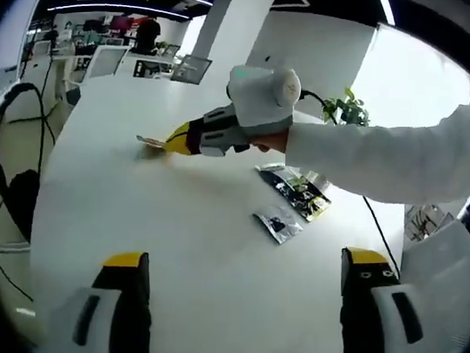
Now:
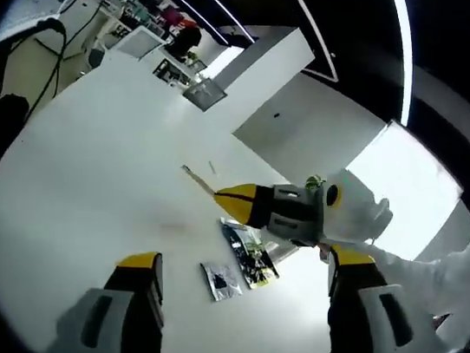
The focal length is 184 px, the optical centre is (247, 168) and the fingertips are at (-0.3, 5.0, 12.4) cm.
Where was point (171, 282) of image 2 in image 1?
[229, 241]
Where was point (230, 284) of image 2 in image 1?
[288, 223]
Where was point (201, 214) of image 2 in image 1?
[236, 170]
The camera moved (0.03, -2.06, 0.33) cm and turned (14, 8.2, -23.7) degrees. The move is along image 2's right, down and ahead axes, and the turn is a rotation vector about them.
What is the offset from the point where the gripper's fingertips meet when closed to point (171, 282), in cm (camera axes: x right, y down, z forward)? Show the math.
Match in image 1: (229, 241)
Lens distortion: too large to triangulate
Depth ≈ 17.6 cm
Right of the camera ≈ -9.1 cm
Down from the camera ≈ 13.6 cm
From the fingertips = (right, down, depth) - fingertips = (-9.1, 13.6, 17.6) - (-0.3, 5.0, 12.4) = (-8.8, 8.6, 5.2) cm
Between the fingers? no
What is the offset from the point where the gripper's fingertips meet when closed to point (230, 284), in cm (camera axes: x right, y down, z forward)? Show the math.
Match in image 1: (288, 223)
Lens distortion: too large to triangulate
Depth ≈ 24.5 cm
Right of the camera ≈ -2.6 cm
Down from the camera ≈ 18.0 cm
From the fingertips = (right, down, depth) - fingertips = (-2.6, 18.0, 24.5) - (-0.3, 5.0, 12.4) = (-2.3, 13.0, 12.1) cm
Between the fingers? no
